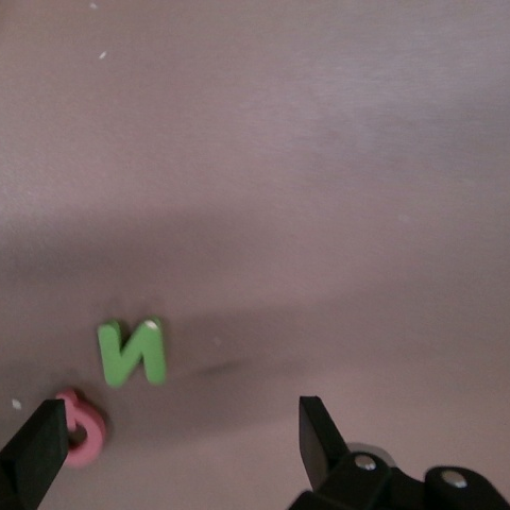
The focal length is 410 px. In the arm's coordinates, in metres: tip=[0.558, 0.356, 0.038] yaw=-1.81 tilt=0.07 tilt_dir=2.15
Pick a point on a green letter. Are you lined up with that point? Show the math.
Green letter: at (145, 345)
Spot straight below the gripper: (191, 362)
Error right in the image ≈ -0.022 m
Error up in the image ≈ 0.012 m
Image right, in the arm's axes = (cos(yaw), sin(yaw)) = (cos(-1.81), sin(-1.81)) = (-0.237, -0.972)
Image up, in the arm's axes = (-sin(yaw), cos(yaw)) = (0.972, -0.237)
Move = error right · image right + error up · image up = -0.022 · (-0.237, -0.972) + 0.012 · (0.972, -0.237) = (0.017, 0.019) m
New position = tip + move = (0.558, 0.356) + (0.017, 0.019) = (0.575, 0.375) m
Distance to move = √(0.017² + 0.019²) = 0.025 m
Lined up (within 0.02 m)? 0.025 ≥ 0.02, so no
